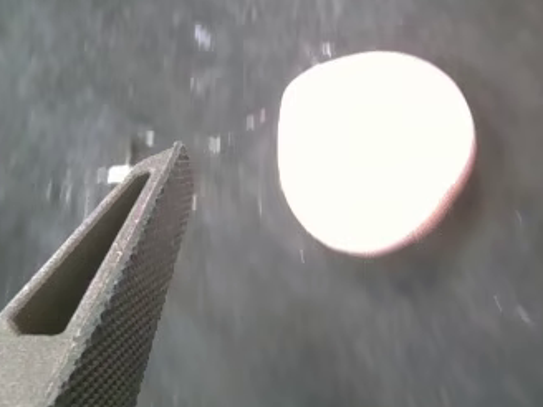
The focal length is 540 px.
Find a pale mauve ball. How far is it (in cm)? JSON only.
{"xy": [374, 148], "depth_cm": 17.3}
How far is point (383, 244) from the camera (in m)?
0.18
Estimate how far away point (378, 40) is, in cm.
21.3
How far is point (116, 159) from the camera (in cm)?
23.5
